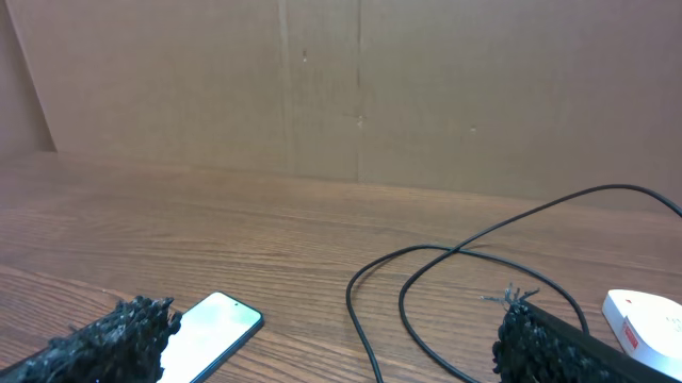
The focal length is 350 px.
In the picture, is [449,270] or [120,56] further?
[120,56]

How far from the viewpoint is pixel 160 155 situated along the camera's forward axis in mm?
804

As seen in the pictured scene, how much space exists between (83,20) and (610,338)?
1.02 metres

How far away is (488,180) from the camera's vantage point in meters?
0.59

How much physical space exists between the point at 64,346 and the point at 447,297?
0.36 meters

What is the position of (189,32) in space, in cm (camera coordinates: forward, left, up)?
(66.3, 28.7, 30.5)

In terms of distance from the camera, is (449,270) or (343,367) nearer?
(343,367)

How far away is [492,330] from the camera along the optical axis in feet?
1.08

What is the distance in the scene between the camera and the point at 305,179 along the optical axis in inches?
27.07

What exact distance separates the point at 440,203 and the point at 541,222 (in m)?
0.15

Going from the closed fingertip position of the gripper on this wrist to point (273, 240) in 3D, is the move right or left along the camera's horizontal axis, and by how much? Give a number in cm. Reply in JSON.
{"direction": "left", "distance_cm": 9.0}

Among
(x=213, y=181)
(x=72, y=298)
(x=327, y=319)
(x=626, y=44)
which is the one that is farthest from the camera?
(x=213, y=181)

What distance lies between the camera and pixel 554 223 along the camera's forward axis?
1.666 feet

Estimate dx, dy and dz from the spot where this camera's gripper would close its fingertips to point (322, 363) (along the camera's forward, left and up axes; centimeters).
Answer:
(20.8, 1.3, -11.8)

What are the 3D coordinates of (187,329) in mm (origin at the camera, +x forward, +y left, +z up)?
(333, 146, -135)

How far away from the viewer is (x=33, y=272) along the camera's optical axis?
43.4 cm

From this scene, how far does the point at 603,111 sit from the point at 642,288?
0.872ft

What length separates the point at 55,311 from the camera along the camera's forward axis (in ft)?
1.21

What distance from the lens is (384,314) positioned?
35.5 centimetres

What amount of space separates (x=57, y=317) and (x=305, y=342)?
26.8 centimetres

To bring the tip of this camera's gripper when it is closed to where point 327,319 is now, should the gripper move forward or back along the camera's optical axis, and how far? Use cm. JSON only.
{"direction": "forward", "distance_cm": 25.5}

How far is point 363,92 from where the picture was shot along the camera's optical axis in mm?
603

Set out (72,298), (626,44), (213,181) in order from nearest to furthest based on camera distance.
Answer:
(72,298)
(626,44)
(213,181)

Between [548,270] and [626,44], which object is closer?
[548,270]

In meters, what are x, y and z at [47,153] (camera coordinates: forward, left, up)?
(0.899, 0.763, 0.095)

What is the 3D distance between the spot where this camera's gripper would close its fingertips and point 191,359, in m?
0.27

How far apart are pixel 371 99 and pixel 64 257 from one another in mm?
515
